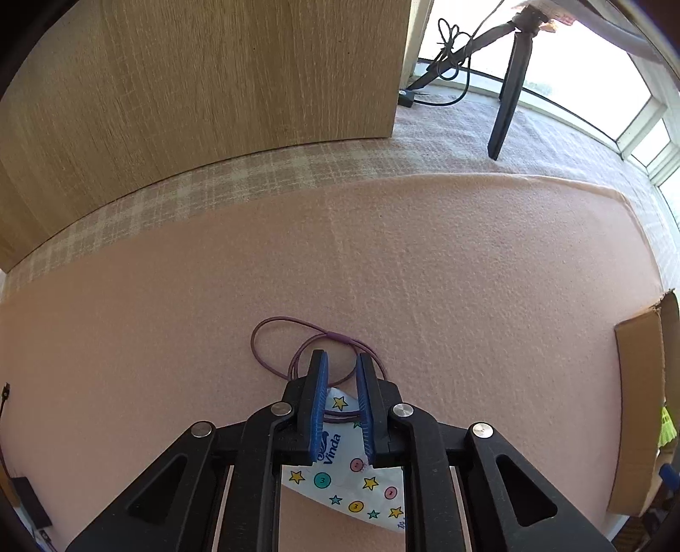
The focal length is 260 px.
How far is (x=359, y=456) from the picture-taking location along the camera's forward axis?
0.109 metres

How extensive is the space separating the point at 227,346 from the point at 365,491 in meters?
0.104

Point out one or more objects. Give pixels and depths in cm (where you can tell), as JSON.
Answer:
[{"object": "purple elastic cord", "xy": [272, 339]}, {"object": "white Vinda tissue pack", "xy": [352, 488], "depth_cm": 9.7}, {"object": "wooden panel", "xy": [191, 85]}]

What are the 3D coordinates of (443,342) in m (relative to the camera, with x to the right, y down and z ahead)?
(0.059, 0.031, 0.142)

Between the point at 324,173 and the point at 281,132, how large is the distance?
55 mm

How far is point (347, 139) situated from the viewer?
198 millimetres

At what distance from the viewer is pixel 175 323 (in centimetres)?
13.3

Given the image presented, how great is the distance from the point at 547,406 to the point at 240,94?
1.033 feet

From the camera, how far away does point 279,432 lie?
6.9cm

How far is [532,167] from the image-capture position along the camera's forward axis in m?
0.218

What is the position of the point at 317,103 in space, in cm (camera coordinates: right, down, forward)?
(-1.9, -14.3, 16.3)

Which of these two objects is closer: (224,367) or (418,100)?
(224,367)

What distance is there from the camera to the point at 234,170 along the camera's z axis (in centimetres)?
17.6

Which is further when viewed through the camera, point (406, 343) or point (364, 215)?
point (364, 215)

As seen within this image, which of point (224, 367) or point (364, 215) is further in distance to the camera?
point (364, 215)

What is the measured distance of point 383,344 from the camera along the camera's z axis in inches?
5.51

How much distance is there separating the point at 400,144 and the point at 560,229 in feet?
0.589

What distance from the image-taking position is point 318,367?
0.103 metres
